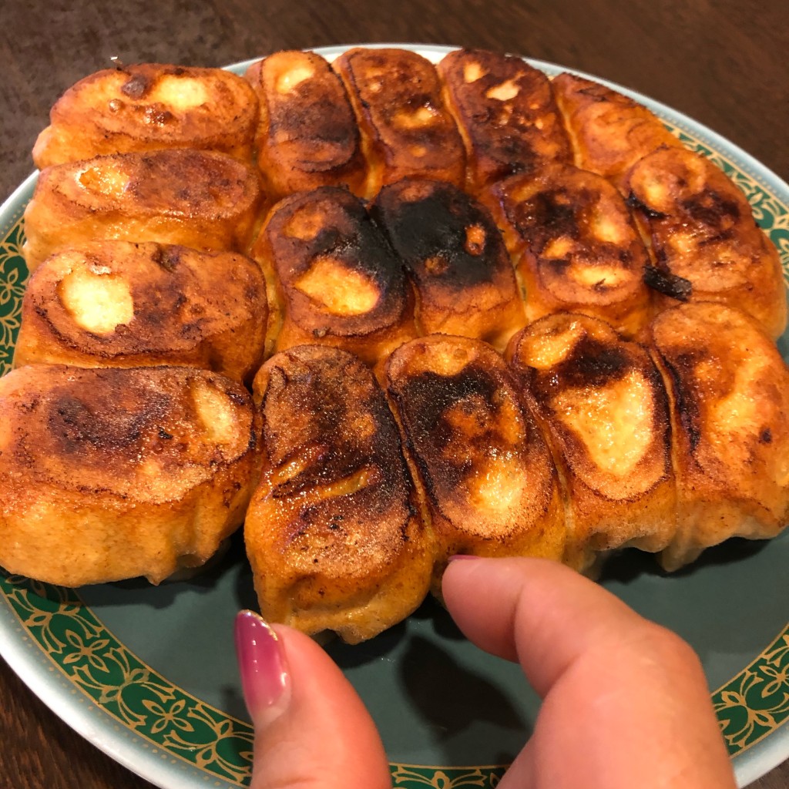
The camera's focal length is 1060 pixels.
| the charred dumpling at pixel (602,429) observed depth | 232 mm |
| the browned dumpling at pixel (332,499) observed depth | 218 mm |
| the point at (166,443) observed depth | 219 mm |
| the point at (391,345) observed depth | 245 mm |
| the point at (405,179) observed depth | 272 mm |
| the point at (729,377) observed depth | 239 mm |
